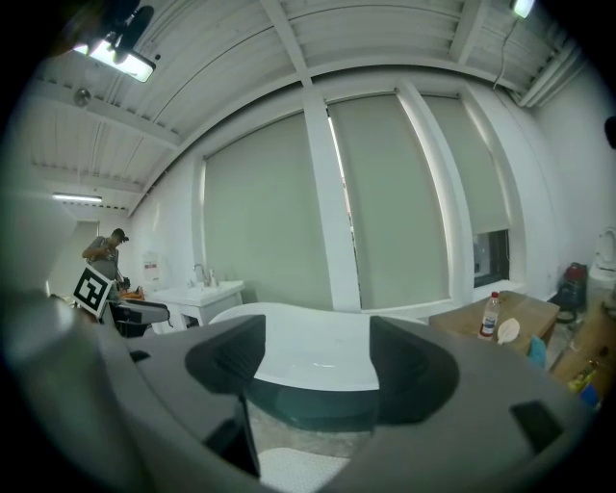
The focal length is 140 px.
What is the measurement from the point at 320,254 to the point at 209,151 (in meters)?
2.076

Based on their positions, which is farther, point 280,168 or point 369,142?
point 280,168

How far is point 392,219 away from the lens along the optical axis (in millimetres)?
1088

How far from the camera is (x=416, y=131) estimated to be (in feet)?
3.167

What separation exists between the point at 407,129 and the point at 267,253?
1.806 meters

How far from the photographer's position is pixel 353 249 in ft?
3.359

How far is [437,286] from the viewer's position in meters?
0.985

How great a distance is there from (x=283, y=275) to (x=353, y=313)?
0.694m

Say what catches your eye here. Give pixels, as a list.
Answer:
- mat (298, 471)

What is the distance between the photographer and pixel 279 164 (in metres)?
1.318

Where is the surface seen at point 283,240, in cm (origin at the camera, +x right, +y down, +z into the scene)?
(-26.8, -4.7, 131.3)

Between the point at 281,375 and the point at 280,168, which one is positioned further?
the point at 280,168

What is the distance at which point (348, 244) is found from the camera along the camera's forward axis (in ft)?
3.393

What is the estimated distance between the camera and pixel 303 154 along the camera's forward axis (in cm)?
124.9

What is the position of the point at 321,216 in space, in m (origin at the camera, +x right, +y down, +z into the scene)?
(0.070, -0.223, 1.093)

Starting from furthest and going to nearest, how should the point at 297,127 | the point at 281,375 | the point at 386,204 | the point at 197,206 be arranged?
the point at 197,206 > the point at 297,127 > the point at 386,204 > the point at 281,375

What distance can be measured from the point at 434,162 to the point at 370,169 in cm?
56.5

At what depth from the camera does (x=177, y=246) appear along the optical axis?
1585mm
